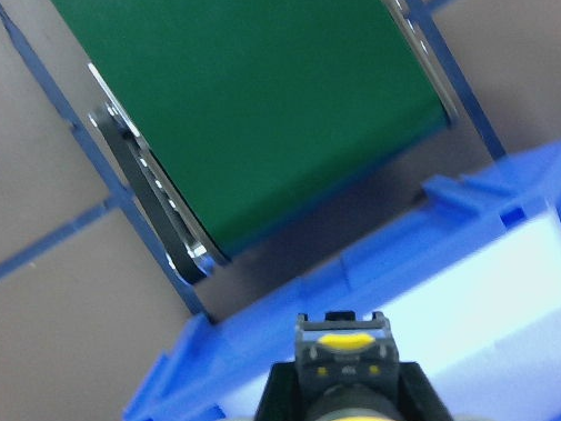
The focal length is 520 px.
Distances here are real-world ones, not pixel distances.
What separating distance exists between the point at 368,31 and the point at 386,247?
123mm

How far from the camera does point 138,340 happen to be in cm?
38.1

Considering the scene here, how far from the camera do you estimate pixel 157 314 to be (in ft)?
1.24

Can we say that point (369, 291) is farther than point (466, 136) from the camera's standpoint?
No

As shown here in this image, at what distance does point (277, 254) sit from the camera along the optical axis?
368 mm

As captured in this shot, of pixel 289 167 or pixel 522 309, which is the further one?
pixel 522 309

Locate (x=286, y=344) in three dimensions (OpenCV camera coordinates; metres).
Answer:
(0.003, 0.061, 0.235)

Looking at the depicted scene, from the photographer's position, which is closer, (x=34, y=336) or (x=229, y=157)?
(x=229, y=157)

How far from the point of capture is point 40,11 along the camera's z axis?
35.1 cm

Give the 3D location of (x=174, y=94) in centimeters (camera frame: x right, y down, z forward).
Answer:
(-5.7, -6.3, 28.5)

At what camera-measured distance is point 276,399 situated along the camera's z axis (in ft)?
0.44

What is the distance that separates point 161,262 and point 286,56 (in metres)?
0.17

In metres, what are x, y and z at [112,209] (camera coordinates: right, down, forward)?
(-0.117, -0.001, 0.368)

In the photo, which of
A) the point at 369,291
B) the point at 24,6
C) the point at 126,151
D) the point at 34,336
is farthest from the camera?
the point at 34,336

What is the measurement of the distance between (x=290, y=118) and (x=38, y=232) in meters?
0.21

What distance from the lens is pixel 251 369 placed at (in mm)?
237

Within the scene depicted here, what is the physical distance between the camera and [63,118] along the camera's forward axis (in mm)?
360

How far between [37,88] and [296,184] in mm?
199

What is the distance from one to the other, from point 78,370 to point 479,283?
29.5cm

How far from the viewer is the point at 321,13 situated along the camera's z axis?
0.28 meters

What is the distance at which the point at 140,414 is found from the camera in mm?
242

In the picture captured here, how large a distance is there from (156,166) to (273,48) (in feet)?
0.30

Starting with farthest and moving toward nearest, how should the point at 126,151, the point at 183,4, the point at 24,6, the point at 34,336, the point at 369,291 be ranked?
the point at 34,336, the point at 24,6, the point at 126,151, the point at 183,4, the point at 369,291
